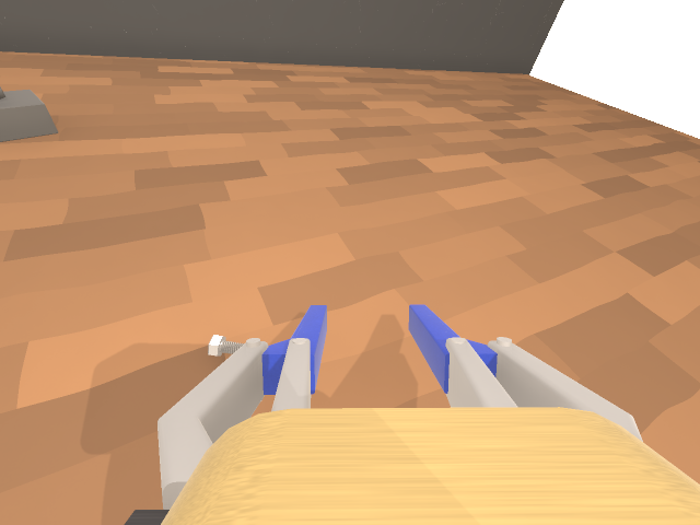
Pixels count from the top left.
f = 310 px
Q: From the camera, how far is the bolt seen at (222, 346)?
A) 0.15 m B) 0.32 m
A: A
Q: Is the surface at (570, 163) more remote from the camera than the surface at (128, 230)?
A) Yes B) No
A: A
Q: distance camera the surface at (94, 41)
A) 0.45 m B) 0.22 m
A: A
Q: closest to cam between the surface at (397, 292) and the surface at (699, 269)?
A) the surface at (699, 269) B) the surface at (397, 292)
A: B
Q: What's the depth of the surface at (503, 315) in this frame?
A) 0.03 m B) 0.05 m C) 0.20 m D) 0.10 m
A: C
